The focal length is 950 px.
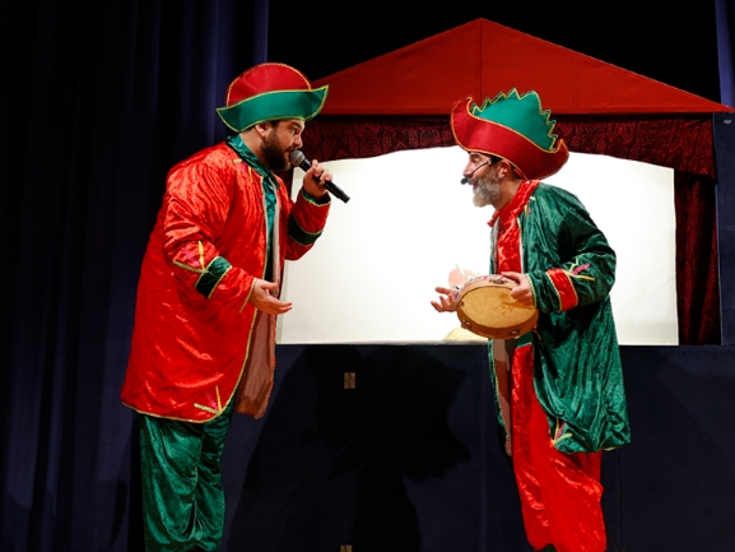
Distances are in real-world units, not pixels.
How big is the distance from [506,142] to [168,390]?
1.35 metres

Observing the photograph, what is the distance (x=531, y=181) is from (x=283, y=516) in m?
1.47

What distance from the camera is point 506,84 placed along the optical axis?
3736mm

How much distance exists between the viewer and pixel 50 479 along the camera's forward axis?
3744 millimetres

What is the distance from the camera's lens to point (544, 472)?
3.02 metres

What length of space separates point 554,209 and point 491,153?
11.2 inches

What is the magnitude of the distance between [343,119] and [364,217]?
32.7 inches

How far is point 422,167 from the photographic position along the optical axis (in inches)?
178

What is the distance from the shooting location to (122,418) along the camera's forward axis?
12.3ft

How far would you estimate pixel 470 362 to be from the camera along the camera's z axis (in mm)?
3475

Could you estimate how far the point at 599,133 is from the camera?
12.2ft

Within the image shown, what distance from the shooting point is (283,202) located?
328 cm

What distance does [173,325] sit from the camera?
296cm

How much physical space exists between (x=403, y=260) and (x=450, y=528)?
1477 mm

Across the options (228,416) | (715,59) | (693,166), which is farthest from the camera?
(715,59)

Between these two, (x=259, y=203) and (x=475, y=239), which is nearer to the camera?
(x=259, y=203)

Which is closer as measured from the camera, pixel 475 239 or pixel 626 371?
pixel 626 371

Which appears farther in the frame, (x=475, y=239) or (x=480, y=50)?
(x=475, y=239)

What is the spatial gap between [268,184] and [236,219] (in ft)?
0.60

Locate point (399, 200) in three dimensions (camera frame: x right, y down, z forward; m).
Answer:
(0.15, -0.36, 4.52)

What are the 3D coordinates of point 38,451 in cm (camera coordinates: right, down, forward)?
(-129, 69, 379)

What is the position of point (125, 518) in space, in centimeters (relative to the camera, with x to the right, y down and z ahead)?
(-93, 94, 371)

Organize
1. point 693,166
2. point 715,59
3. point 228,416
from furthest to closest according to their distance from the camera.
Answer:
point 715,59 > point 693,166 > point 228,416
